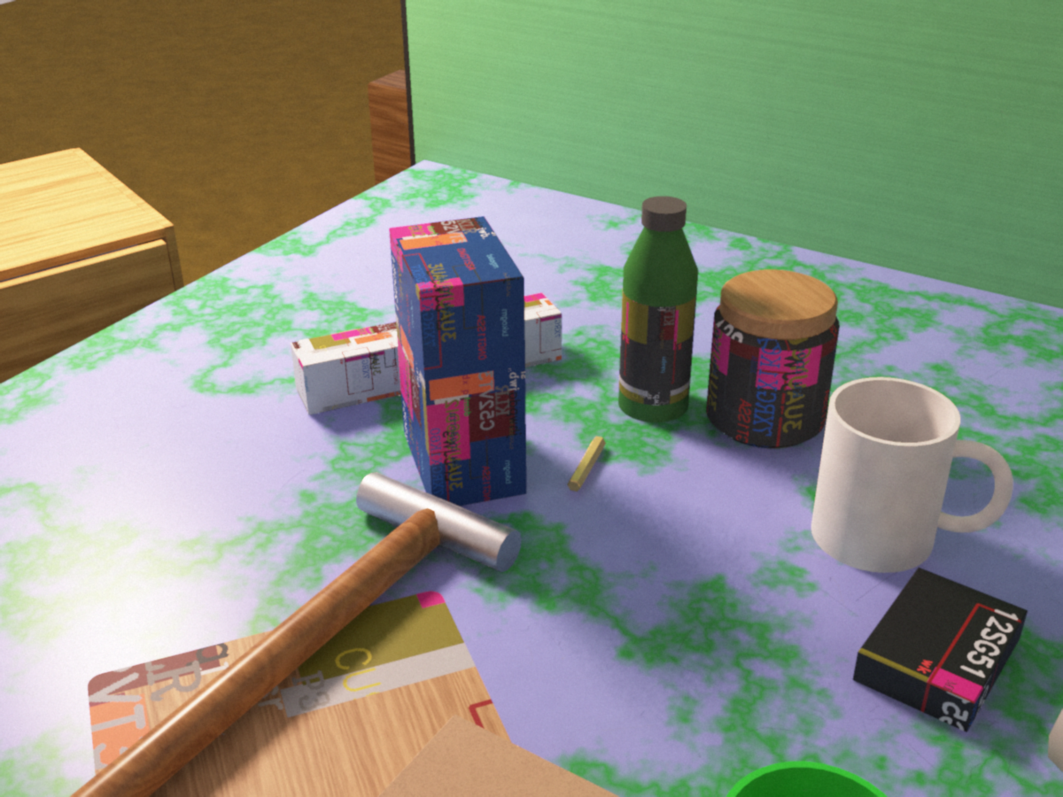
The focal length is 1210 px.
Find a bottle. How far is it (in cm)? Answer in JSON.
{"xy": [658, 315], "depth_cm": 83.0}
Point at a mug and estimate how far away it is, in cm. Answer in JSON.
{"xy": [894, 481], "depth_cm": 69.8}
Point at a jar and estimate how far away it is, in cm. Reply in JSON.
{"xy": [772, 358], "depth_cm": 80.2}
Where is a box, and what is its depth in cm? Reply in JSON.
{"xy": [940, 647], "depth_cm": 64.8}
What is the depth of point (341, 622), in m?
0.68
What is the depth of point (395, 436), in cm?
86.4
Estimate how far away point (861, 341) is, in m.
0.97
